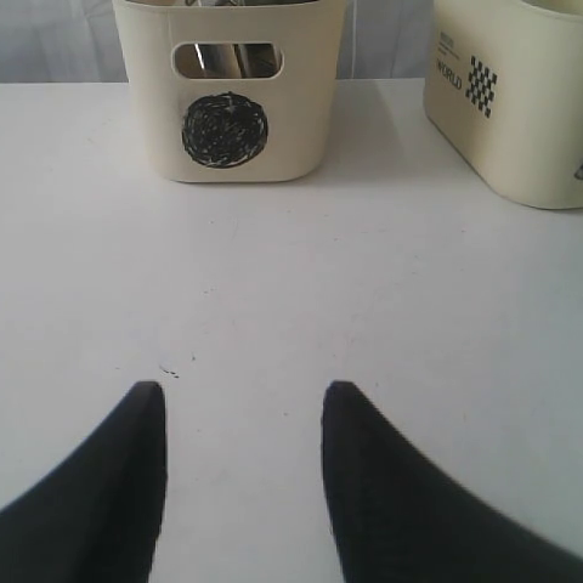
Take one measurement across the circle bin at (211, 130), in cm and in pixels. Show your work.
Actual size ≈ 15.6 cm
Edges: (130, 91), (333, 91)
Size in pixels = 333 − 130 = 203 px
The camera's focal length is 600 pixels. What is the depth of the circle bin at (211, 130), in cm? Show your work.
Depth = focal length × actual size / size in pixels = 600 × 15.6 / 203 = 46.1 cm
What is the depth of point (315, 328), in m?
0.359
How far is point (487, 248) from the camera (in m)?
0.422
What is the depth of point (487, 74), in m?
0.453
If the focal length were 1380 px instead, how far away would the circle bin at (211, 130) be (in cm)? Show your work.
Depth = focal length × actual size / size in pixels = 1380 × 15.6 / 203 = 106.0 cm
